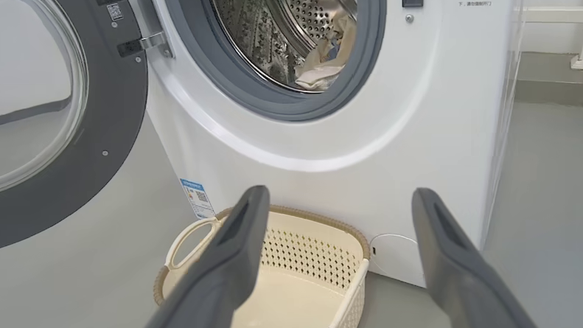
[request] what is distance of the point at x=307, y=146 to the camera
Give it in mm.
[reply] Roughly 529 mm.
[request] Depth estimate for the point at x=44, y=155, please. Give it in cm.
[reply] Maybe 48.9 cm.
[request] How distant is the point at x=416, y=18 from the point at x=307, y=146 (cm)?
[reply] ~24.3 cm
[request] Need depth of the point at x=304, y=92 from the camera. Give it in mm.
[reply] I'd say 572 mm.
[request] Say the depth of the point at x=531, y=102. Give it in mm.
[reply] 960 mm or so.
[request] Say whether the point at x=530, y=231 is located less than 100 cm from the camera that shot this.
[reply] Yep.
